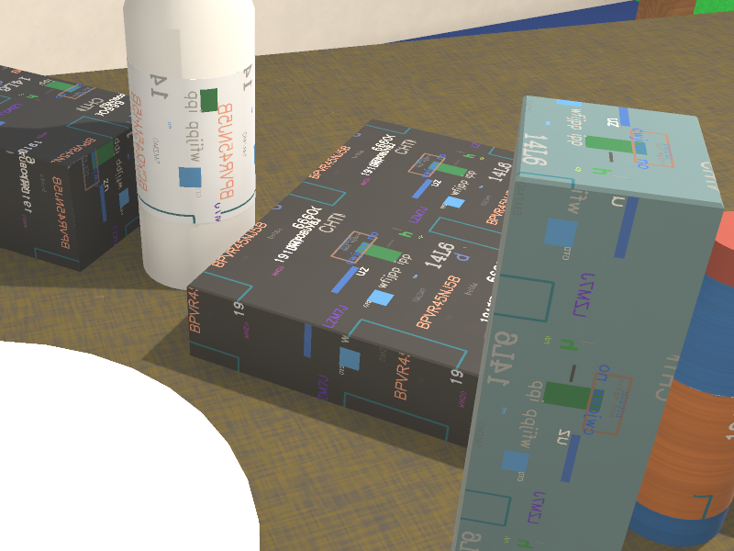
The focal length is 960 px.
<question>If I'm looking through this camera, how far away is the box @ (368, 281)?
(1) 85.9 centimetres
(2) 43.7 centimetres</question>
<answer>(2)</answer>
<question>Which is the more distant of the spot at pixel (291, 197) and the spot at pixel (668, 342)?
(1) the spot at pixel (668, 342)
(2) the spot at pixel (291, 197)</question>
<answer>(2)</answer>
<question>Report the point-to-point distance between the spot at pixel (266, 62) and the box @ (368, 281).
(1) 38.2 centimetres
(2) 61.6 centimetres</question>
<answer>(1)</answer>
<question>Pick the nearer of the spot at pixel (572, 414) and the spot at pixel (11, 421).
(1) the spot at pixel (572, 414)
(2) the spot at pixel (11, 421)</question>
<answer>(1)</answer>
